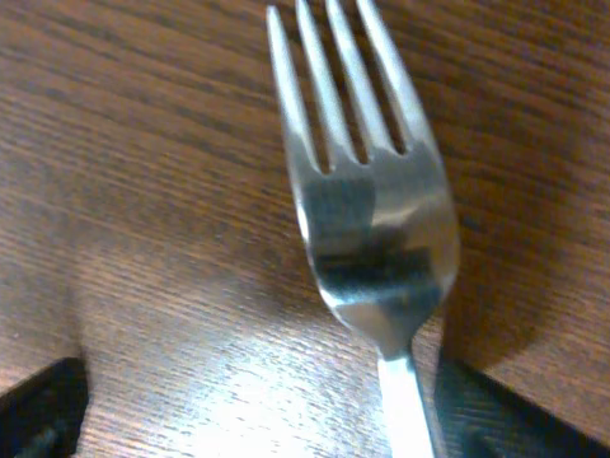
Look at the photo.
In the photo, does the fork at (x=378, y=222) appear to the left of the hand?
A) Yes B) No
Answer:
B) No
